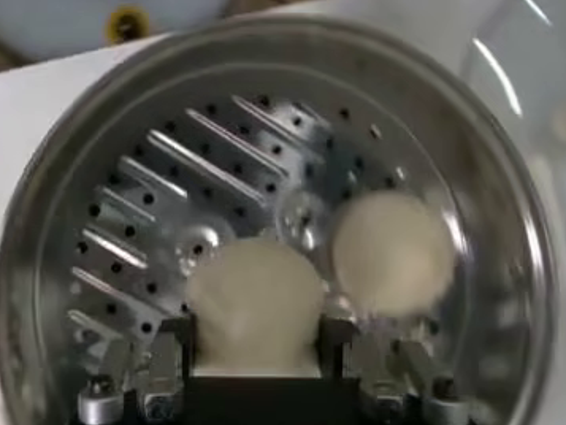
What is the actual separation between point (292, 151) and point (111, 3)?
74.5cm

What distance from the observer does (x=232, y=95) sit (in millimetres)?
326

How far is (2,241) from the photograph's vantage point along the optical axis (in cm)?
23.1

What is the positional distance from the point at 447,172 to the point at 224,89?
5.95 inches

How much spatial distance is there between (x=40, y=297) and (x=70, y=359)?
0.149ft

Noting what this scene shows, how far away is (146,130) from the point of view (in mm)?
313

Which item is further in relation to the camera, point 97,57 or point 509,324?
point 97,57

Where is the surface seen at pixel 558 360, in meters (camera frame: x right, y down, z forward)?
(0.280, 0.151, 0.561)

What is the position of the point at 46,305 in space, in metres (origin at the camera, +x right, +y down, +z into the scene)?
(-0.135, 0.053, 0.284)

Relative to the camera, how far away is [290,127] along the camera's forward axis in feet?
1.106

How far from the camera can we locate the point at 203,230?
1.052 feet

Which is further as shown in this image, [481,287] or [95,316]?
[481,287]

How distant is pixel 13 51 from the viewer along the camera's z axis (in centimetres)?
92.0

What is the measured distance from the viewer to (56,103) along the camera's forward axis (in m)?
0.439

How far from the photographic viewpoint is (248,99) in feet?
1.080

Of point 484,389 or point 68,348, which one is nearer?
point 68,348

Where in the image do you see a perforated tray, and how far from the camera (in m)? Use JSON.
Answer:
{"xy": [179, 181], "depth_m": 0.318}

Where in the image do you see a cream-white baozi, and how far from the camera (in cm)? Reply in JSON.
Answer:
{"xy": [257, 294], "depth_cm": 22.8}

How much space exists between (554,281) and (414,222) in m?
0.080
